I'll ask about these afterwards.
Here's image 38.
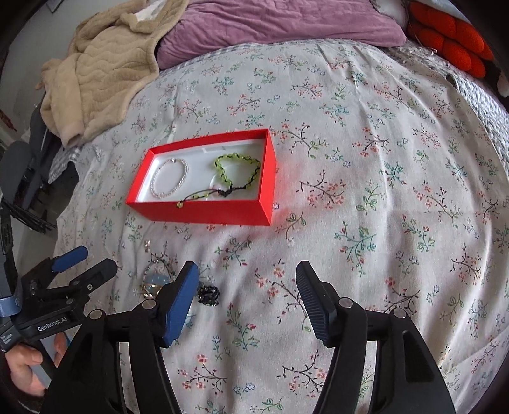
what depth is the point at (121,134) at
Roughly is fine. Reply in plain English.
About 41 centimeters from the camera.

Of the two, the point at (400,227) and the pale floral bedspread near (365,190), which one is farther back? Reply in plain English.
That's the pale floral bedspread near (365,190).

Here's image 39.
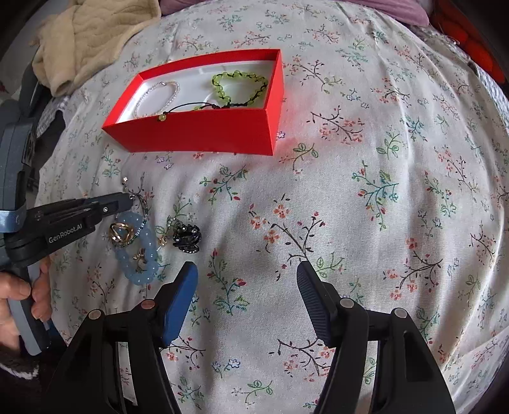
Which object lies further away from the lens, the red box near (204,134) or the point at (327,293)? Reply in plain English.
The red box near (204,134).

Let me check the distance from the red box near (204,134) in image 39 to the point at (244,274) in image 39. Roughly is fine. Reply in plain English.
12 centimeters or so.

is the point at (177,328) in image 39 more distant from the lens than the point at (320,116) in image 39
No.

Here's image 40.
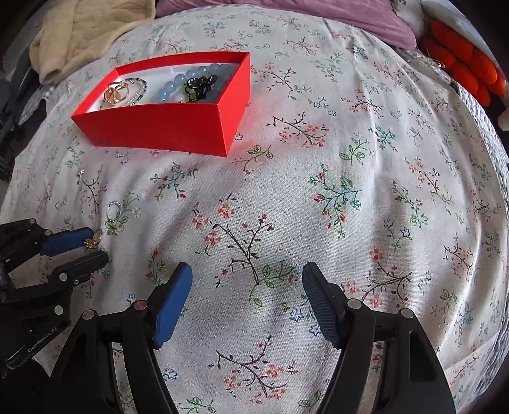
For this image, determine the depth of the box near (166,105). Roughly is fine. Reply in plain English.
About 11 centimeters from the camera.

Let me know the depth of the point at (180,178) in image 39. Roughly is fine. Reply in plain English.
Its depth is about 18 centimeters.

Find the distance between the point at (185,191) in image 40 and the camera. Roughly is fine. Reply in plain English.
15 centimeters.

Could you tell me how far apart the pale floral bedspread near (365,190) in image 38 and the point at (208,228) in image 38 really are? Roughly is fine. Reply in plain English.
approx 19 centimeters

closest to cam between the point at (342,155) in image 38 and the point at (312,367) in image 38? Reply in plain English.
It's the point at (312,367) in image 38.

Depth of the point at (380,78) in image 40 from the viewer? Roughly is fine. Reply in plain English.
Estimated at 19 centimeters.

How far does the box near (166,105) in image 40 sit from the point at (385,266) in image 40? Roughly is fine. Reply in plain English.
Approximately 20 centimeters.

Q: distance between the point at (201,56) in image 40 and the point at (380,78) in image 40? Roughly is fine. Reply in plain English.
26 centimeters

